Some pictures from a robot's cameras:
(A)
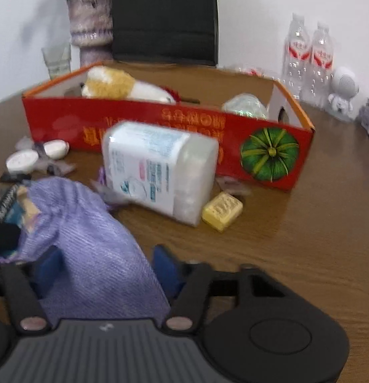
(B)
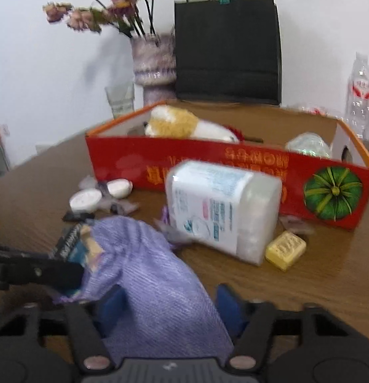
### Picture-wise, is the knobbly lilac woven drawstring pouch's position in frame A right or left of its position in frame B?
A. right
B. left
B. left

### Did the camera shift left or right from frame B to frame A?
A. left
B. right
B. right

